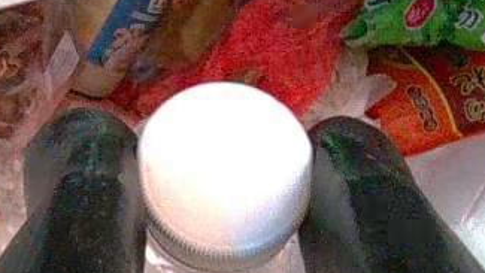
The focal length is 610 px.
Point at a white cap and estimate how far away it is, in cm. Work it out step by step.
Position in the image: (224, 154)
Edge pixels: (217, 84), (236, 269)
Size in pixels = √((236 − 217)² + (269 − 84)²) = 186 px
Physical size ≈ 2.7 cm
Depth = focal length × physical size / size in pixels = 610 × 2.7 / 186 = 8.9 cm
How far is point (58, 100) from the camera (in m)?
0.420
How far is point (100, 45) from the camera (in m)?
0.446
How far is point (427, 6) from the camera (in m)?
0.426
